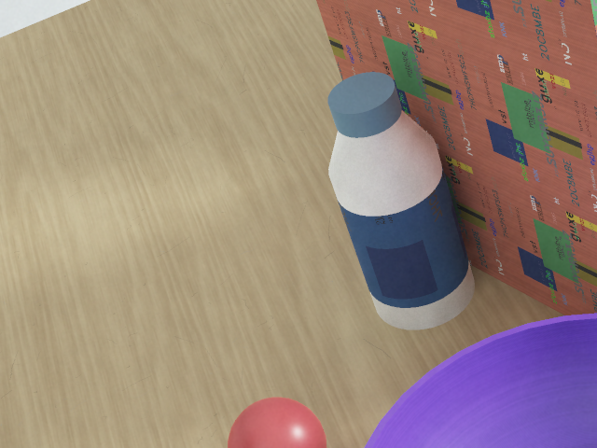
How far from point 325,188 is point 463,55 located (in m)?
0.204

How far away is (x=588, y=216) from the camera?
1.807 feet

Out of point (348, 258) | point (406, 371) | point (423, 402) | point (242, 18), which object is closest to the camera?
point (423, 402)

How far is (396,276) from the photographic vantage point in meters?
0.617

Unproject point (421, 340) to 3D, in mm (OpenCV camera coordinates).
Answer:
(58, 55, 632)

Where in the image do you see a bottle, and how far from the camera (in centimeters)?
[396, 206], 59.0 centimeters

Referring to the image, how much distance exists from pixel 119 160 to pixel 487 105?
1.061 ft

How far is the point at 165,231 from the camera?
0.755 m

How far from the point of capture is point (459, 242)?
62.6cm

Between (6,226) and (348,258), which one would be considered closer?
(348,258)

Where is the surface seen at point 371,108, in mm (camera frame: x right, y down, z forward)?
(31, -49, 570)

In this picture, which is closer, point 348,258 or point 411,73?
point 411,73

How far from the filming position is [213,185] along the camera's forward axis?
775mm

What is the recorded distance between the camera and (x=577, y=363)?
1.805ft

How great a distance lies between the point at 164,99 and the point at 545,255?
1.122 feet

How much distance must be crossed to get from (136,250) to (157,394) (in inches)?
4.61

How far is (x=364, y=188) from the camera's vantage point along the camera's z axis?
587 millimetres

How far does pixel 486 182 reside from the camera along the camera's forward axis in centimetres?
60.0
